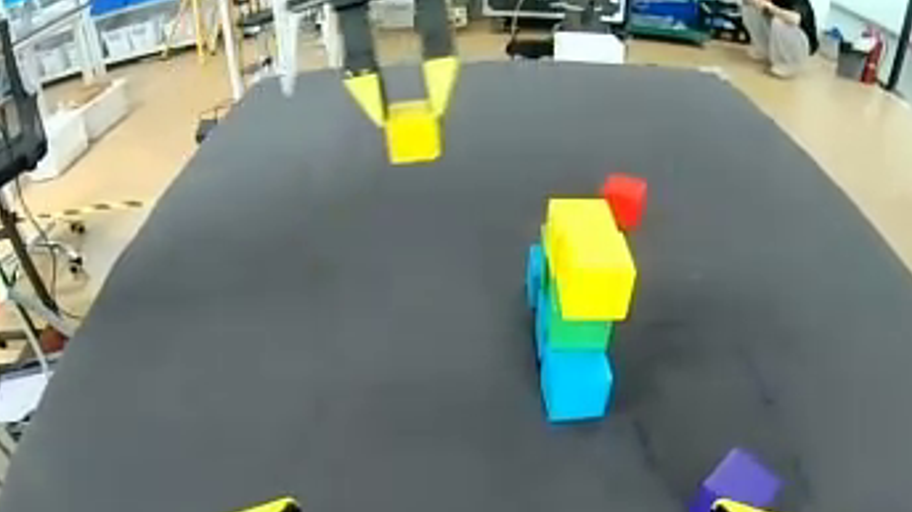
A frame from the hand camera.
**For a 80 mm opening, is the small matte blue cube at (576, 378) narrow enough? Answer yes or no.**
Yes

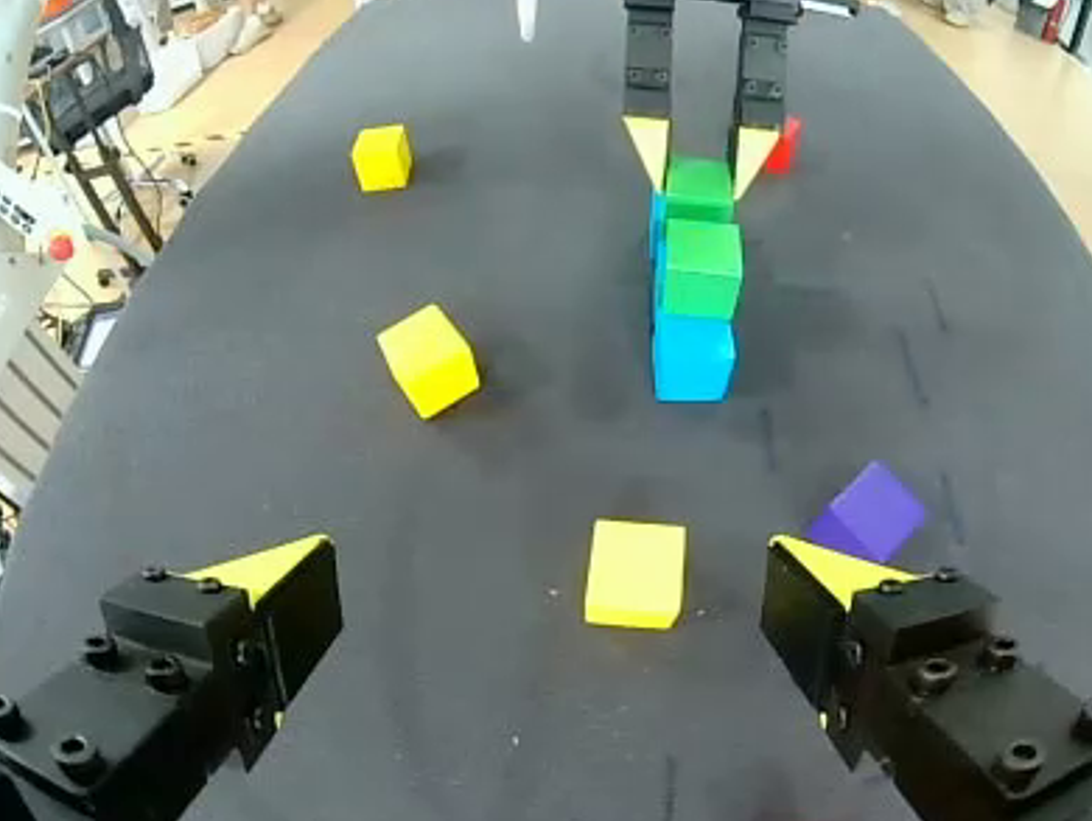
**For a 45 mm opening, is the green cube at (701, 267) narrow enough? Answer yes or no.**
Yes

